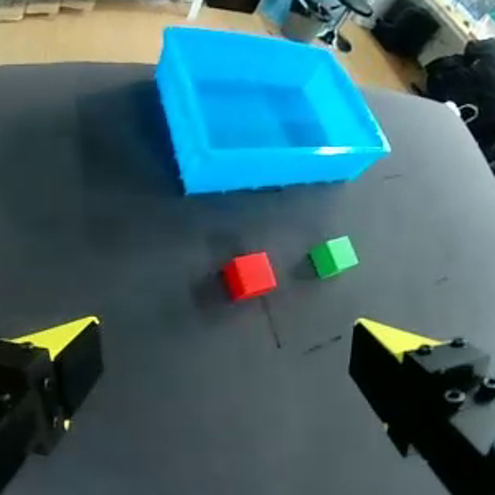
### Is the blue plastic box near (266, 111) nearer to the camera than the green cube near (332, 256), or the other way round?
the green cube

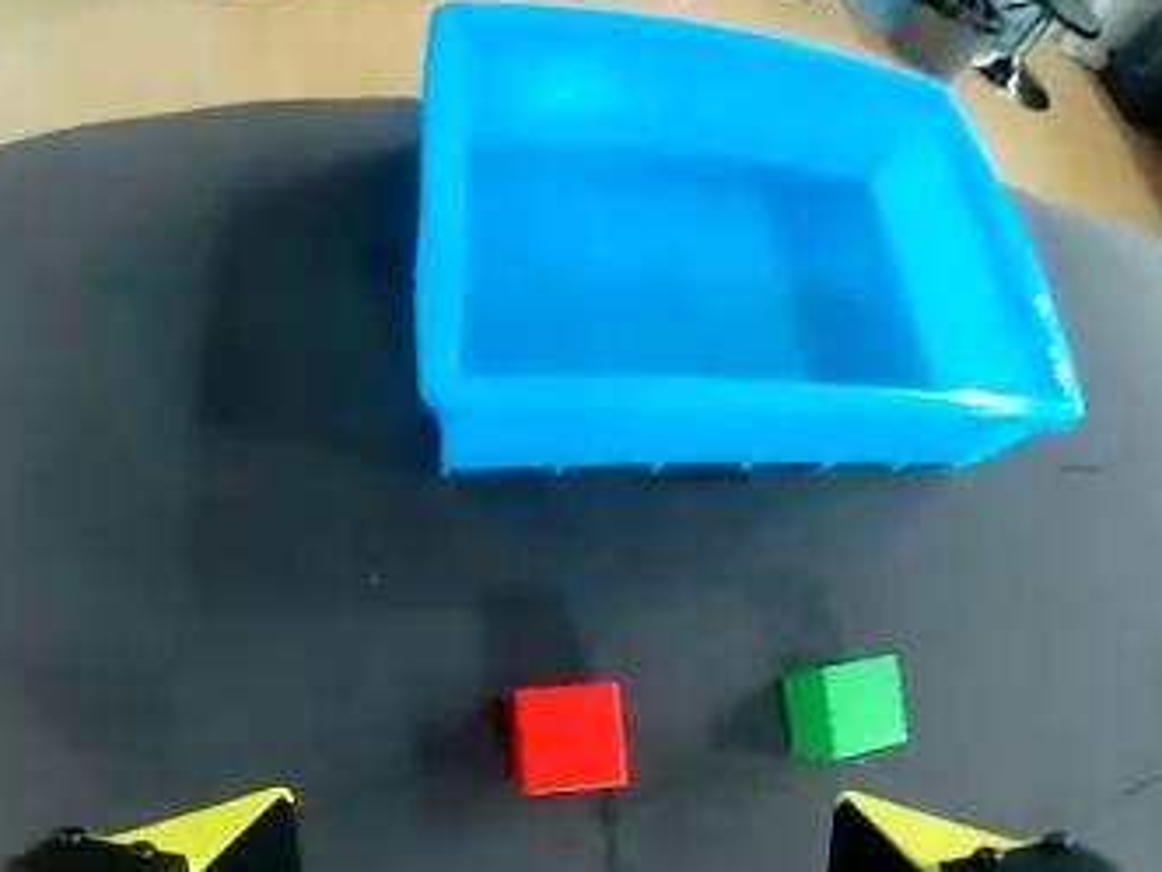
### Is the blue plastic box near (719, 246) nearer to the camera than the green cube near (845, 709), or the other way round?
the green cube

